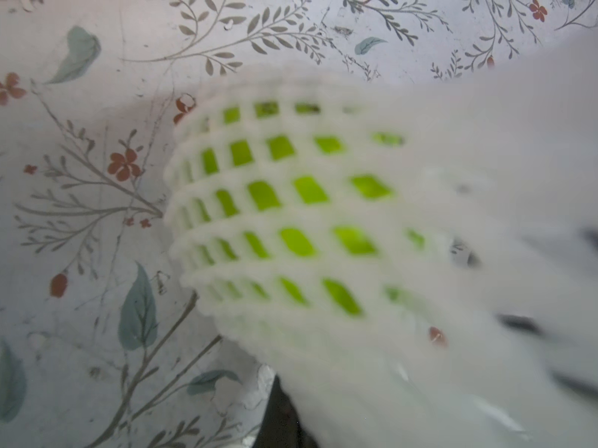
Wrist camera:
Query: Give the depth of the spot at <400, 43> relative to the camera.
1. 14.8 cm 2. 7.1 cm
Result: 1
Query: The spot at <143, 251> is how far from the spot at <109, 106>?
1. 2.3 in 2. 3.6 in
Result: 1
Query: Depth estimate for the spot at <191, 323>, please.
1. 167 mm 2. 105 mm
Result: 2
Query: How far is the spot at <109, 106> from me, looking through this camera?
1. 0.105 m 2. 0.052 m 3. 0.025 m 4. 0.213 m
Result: 1
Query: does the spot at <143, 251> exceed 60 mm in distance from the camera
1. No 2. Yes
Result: 2
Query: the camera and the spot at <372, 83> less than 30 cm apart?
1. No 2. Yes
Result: 2
